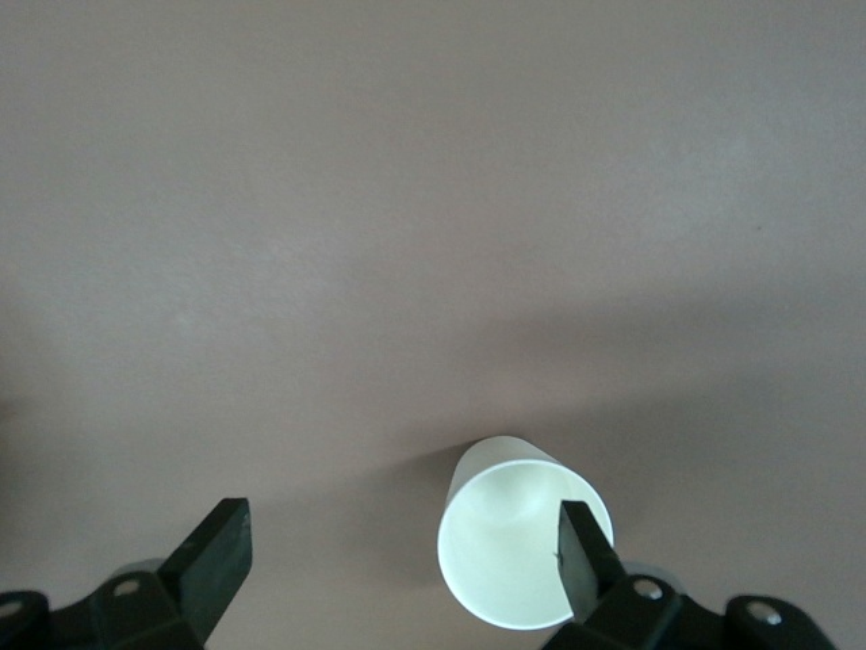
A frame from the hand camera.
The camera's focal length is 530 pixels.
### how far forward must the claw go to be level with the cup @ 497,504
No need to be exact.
14 centimeters.

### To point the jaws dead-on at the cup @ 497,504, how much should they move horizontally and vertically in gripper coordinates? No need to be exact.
Right by 5 centimeters and down by 5 centimeters.

